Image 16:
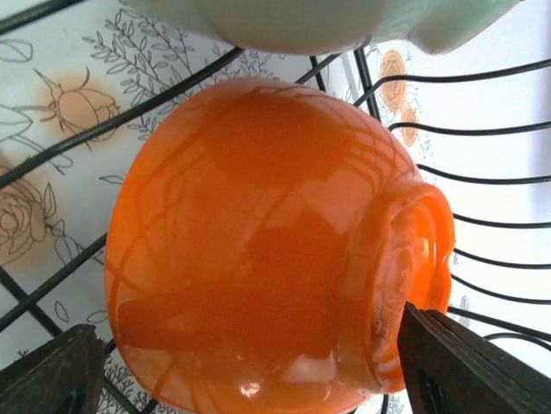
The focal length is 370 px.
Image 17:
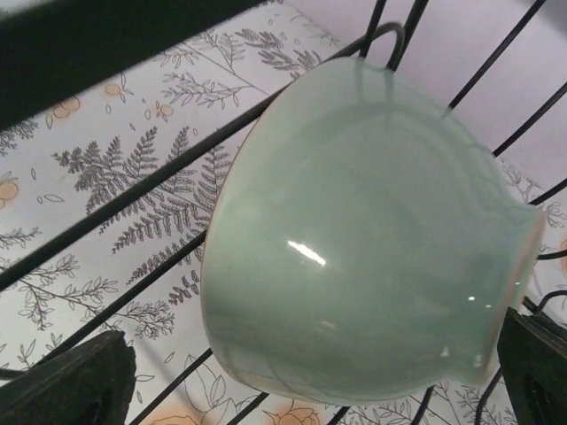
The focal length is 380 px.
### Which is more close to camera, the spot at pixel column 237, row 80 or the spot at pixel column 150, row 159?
the spot at pixel column 150, row 159

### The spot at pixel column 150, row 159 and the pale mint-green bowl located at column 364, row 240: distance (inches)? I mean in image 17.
roughly 6.4 inches

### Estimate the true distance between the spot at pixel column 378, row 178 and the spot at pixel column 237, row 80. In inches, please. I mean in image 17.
roughly 7.2 inches

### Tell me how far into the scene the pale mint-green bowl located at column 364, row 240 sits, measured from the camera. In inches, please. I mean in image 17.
roughly 3.4 inches

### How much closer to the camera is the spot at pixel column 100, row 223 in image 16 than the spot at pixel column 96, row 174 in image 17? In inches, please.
3.7 inches

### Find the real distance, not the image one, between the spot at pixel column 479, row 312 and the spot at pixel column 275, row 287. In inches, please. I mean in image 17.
roughly 1.9 inches

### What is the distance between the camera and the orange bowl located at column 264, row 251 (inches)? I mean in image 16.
roughly 3.4 inches

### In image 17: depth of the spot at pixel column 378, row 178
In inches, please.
roughly 3.6 inches

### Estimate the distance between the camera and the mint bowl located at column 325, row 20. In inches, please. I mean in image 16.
roughly 2.8 inches

